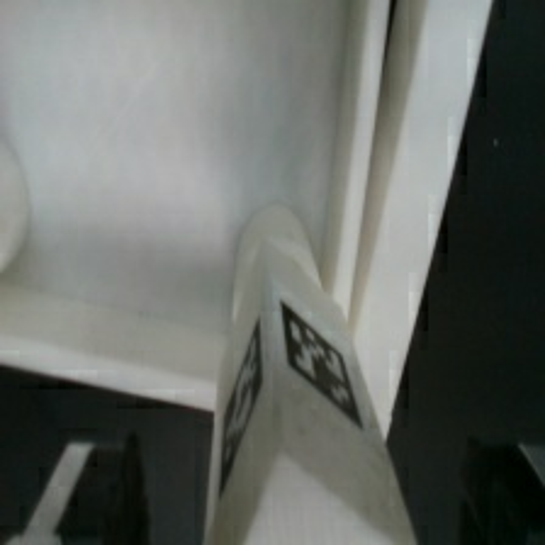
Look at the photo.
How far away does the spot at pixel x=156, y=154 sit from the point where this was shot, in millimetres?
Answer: 151 mm.
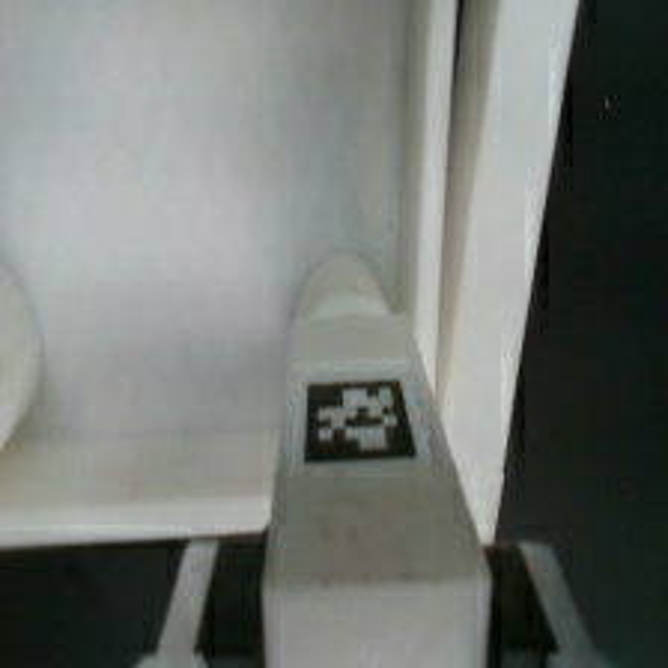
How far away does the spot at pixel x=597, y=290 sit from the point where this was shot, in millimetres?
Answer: 166 mm.
